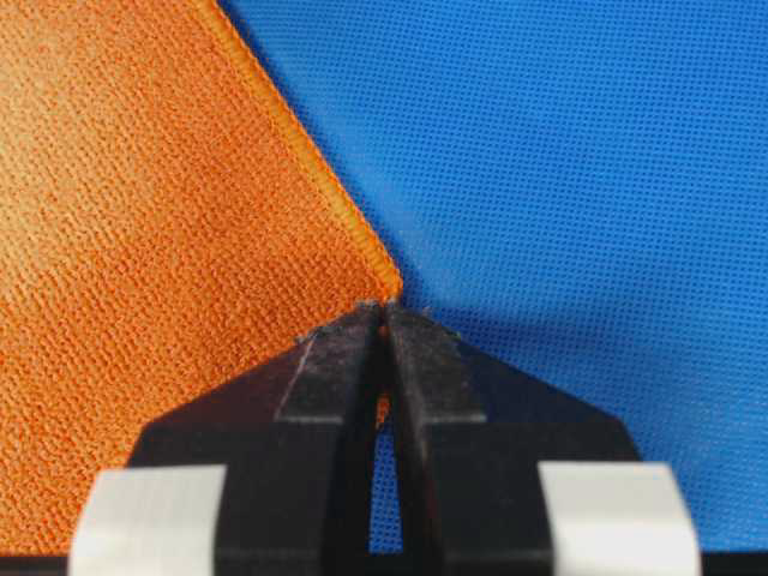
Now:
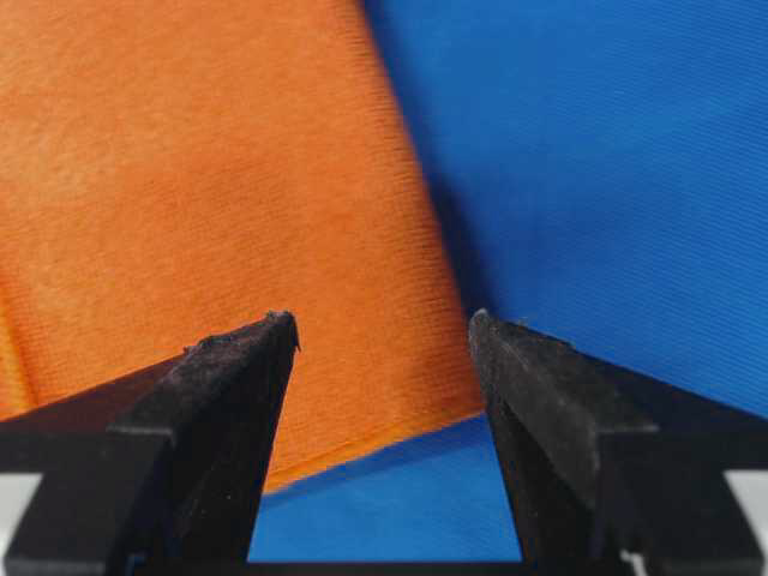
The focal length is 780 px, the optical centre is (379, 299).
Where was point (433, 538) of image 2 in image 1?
out of view
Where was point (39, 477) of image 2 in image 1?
on the gripper
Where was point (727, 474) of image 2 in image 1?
on the gripper
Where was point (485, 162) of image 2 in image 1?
out of view
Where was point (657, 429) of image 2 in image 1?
on the gripper
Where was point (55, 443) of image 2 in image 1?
on the gripper
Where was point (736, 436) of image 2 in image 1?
on the gripper
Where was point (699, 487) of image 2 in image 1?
on the gripper
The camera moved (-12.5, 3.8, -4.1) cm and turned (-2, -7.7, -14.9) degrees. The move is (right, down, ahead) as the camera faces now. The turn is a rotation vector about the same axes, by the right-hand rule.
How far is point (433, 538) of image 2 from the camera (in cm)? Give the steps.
Same point in image 1: out of view, so can't triangulate
Depth by eye: about 21.4 cm
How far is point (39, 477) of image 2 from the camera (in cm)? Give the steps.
Same point in image 1: it moves with the camera, so can't triangulate
Depth by eye: about 7.7 cm
